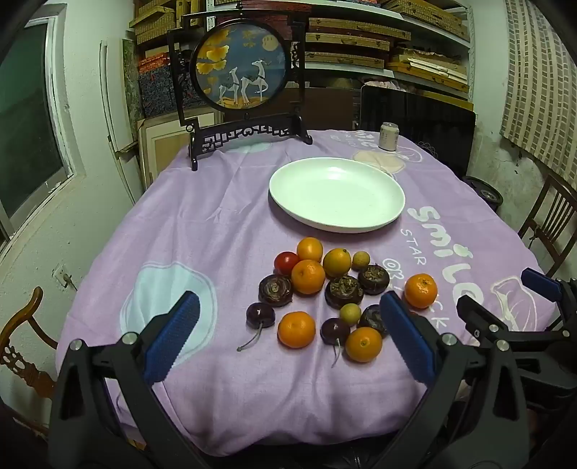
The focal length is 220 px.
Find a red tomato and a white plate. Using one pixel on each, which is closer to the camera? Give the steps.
Red tomato: pixel (285, 261), depth ≈ 27.1 cm
White plate: pixel (331, 194), depth ≈ 42.5 cm
Compare the depths: 27.1 < 42.5
Answer: red tomato
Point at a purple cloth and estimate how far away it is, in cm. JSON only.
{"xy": [209, 230], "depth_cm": 35.4}
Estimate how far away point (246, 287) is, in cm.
26.5
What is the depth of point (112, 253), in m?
0.302
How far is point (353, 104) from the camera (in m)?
1.205
